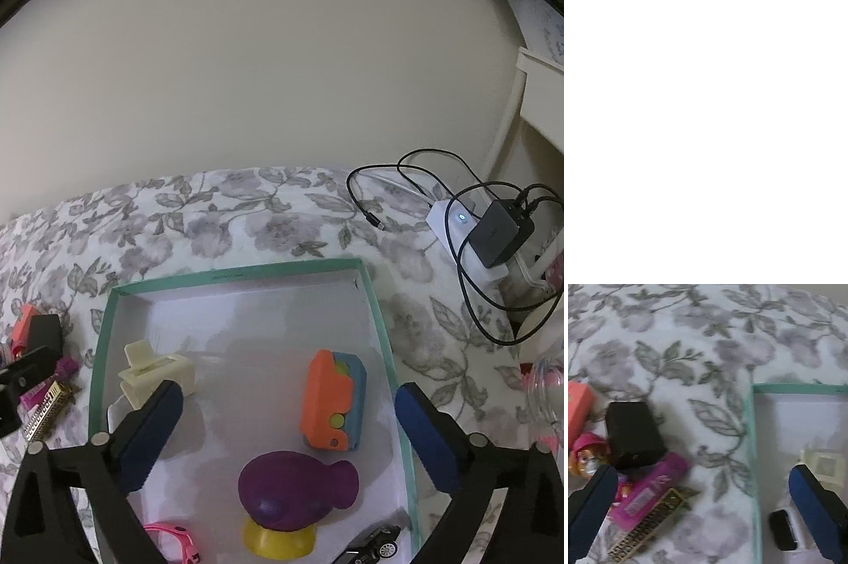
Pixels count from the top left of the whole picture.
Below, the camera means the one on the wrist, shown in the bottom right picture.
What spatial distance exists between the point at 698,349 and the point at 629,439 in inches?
5.26

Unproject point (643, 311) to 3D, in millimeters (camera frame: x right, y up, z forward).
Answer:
(-86, 149, 271)

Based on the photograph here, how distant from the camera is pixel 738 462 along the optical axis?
20.9cm

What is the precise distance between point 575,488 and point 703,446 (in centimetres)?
12.9

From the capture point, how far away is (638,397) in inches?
8.86

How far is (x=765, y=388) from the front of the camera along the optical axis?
211 millimetres

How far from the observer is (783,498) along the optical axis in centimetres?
19.4

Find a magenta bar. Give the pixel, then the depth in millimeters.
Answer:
(651, 491), 171 millimeters

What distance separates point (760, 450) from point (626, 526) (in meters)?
0.135

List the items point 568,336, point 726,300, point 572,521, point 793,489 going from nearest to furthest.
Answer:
point 572,521, point 793,489, point 568,336, point 726,300

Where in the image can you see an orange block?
[572,413]

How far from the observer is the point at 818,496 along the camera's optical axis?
0.084m

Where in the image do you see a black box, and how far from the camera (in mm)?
(632, 435), 178 mm

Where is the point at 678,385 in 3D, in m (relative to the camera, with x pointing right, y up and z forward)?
(-0.031, 0.040, 0.233)

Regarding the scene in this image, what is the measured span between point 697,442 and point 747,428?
1.96 inches

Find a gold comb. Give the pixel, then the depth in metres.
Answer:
[647,525], 0.165 metres

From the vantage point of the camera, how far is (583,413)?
20.2 centimetres

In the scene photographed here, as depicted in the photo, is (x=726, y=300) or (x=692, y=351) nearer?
(x=692, y=351)

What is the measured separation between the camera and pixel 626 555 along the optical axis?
154 millimetres

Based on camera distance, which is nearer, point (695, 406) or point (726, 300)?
point (695, 406)

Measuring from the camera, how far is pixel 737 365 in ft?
0.810
